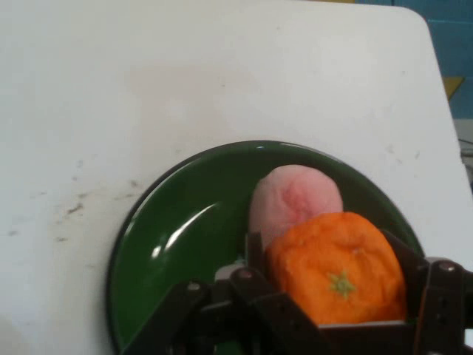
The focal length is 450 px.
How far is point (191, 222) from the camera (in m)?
0.347
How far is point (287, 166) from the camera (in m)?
0.320
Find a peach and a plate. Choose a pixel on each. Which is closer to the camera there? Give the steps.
Peach: pixel (295, 200), depth ≈ 29.7 cm
Plate: pixel (185, 230), depth ≈ 34.4 cm
Comparison: 29.7 < 34.4
Closer to the camera: peach
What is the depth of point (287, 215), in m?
0.297
